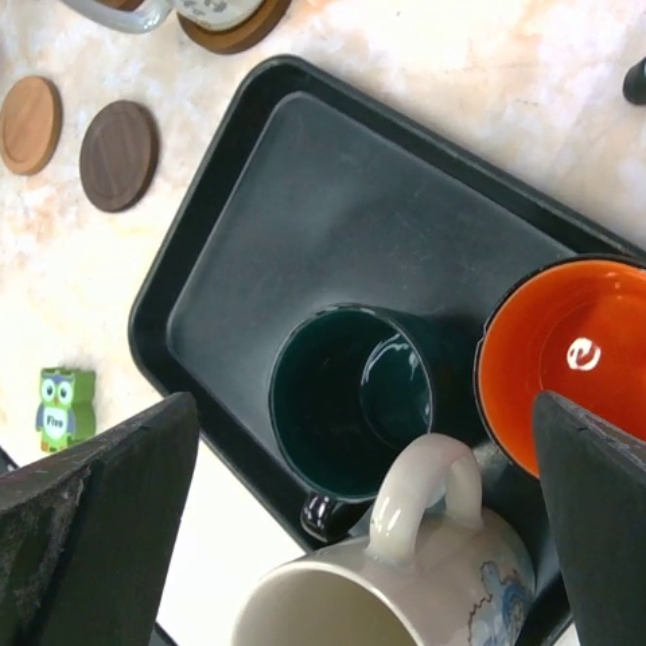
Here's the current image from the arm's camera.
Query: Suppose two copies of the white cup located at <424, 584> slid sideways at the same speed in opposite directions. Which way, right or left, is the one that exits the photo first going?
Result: right
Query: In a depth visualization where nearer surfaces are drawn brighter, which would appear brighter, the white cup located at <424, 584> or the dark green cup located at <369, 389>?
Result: the white cup
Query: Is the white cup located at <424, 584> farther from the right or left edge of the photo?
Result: left
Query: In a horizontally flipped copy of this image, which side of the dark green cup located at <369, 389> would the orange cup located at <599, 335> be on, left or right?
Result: left
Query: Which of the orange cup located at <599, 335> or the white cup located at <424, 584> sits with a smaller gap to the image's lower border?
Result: the white cup
